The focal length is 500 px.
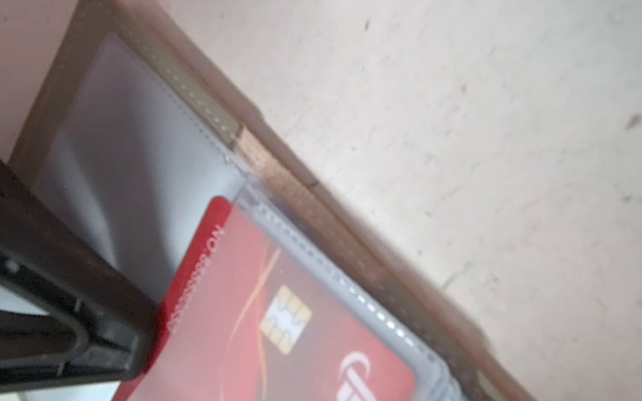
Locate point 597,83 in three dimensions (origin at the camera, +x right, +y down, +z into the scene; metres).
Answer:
(0.043, -0.017, 0.079)

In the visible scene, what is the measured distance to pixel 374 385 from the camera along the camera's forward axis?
0.300 ft

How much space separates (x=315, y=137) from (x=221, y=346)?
0.151ft

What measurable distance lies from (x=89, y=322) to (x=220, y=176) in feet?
0.136

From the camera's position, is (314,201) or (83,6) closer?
(314,201)

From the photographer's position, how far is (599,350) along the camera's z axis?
0.260 ft

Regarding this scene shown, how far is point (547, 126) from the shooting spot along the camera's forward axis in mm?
83

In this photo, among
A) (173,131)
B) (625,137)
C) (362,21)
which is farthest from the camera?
(173,131)

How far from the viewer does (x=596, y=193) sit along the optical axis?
3.12 inches

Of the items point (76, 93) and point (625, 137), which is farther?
point (76, 93)

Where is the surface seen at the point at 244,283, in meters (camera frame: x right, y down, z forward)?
(-0.016, 0.017, 0.105)

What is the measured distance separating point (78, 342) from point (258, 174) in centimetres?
5.2

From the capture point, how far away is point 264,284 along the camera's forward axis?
0.102 meters

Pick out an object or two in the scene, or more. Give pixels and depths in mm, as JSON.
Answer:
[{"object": "flat grey folding card holder", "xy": [137, 121], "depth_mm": 124}, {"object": "red plastic credit card", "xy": [255, 399], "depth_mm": 103}, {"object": "white counter", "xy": [564, 127], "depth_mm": 81}]

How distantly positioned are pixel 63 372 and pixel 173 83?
0.067 m

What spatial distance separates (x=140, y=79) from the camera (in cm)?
12.4

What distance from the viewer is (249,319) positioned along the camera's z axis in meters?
0.104

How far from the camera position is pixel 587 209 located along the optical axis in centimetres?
8.0
